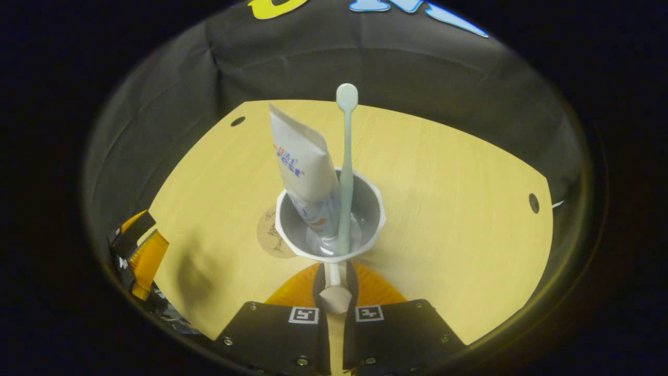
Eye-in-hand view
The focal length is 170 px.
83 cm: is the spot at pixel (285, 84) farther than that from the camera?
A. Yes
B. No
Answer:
B
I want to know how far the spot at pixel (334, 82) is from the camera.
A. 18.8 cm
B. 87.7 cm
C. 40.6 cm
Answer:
C
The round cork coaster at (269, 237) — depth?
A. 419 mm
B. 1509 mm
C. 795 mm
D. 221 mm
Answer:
D
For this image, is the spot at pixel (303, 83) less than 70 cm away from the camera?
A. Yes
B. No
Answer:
A
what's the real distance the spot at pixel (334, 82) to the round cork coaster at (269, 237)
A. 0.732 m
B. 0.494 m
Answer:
B
